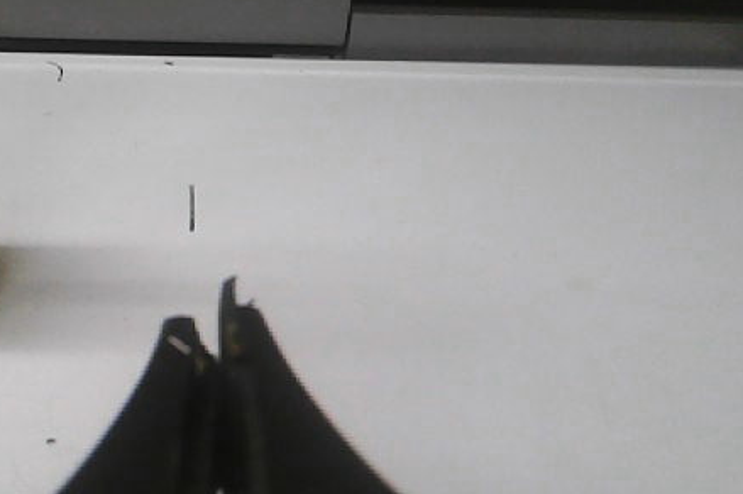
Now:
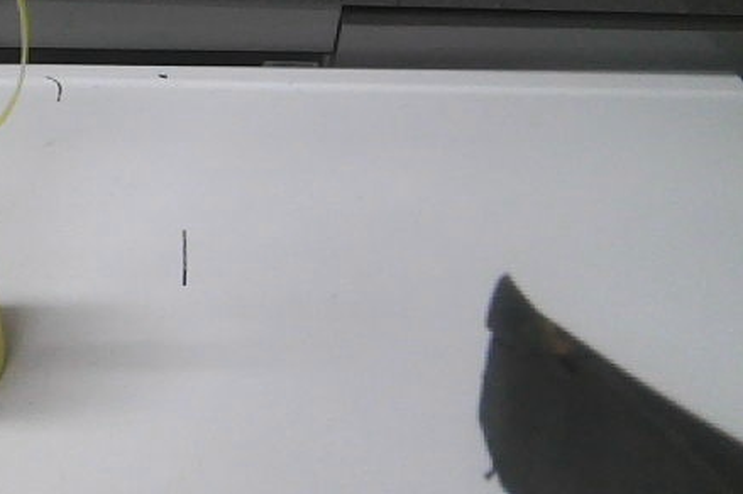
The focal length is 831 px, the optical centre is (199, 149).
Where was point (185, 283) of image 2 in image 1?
[192, 229]
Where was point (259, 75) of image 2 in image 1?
[269, 63]
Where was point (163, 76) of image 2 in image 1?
[169, 64]
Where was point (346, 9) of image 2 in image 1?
out of view
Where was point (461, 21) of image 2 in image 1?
[476, 8]
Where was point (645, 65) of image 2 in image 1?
[669, 60]
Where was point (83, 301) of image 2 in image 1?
[79, 243]
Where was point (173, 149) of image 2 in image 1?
[179, 119]
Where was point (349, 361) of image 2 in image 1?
[379, 300]
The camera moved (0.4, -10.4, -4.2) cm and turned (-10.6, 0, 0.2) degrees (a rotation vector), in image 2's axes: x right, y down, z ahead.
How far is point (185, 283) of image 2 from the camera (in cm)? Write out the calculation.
In image 1: (192, 229)
Lens distortion: small
Corrected for the turn = (192, 229) rotated by (10.6, 0, -0.2) degrees = (192, 75)
Parallax in y = 75 - 283 = -208 px
Pixels from centre = 75 - 149 = -74 px
Depth = (focal length · move down - pixels from centre · move ahead) / parallax = (831 · (-10.4) - (-74) · (-4.2)) / (-208) = (-8642.4 - 310.8) / (-208) = -8953.2 / (-208) = 43.0 cm
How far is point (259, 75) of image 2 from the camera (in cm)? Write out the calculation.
In image 1: (269, 63)
Lens distortion: small
Corrected for the turn = (269, 63) rotated by (10.6, 0, -0.2) degrees = (271, -98)
Parallax in y = -98 - 75 = -173 px
Pixels from centre = -98 - 149 = -247 px
Depth = (focal length · move down - pixels from centre · move ahead) / parallax = (831 · (-10.4) - (-247) · (-4.2)) / (-173) = (-8642.4 - 1037.4) / (-173) = -9679.8 / (-173) = 56.0 cm
